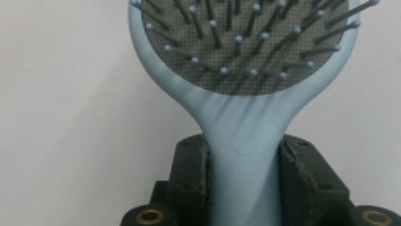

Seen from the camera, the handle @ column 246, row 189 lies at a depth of 0.086 meters.
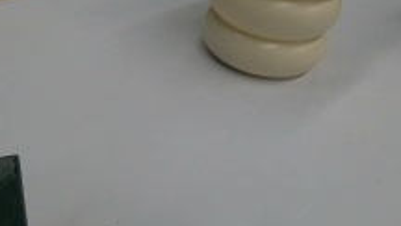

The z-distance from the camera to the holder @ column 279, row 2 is 0.283 meters.
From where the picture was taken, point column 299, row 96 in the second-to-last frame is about 0.090 meters away.
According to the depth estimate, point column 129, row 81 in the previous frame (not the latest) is 0.255 meters from the camera.
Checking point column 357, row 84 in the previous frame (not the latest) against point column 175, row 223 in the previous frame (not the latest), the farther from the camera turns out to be point column 357, row 84 in the previous frame (not the latest).
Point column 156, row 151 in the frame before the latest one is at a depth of 0.229 meters.
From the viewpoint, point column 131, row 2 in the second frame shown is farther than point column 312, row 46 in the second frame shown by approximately 0.078 meters.
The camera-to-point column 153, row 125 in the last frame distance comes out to 0.262 meters.
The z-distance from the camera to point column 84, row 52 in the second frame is 0.316 meters.
